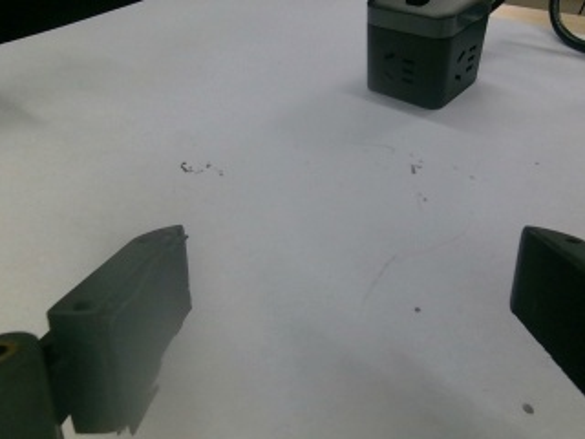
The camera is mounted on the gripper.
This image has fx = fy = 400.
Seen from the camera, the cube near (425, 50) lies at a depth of 22.6 cm.
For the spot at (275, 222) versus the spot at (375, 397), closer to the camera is the spot at (375, 397).
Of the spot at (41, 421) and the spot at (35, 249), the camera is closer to the spot at (41, 421).
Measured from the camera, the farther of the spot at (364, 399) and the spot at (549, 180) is the spot at (549, 180).
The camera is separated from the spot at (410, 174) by 20.5 cm.
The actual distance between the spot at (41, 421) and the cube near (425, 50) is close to 24.0 cm.
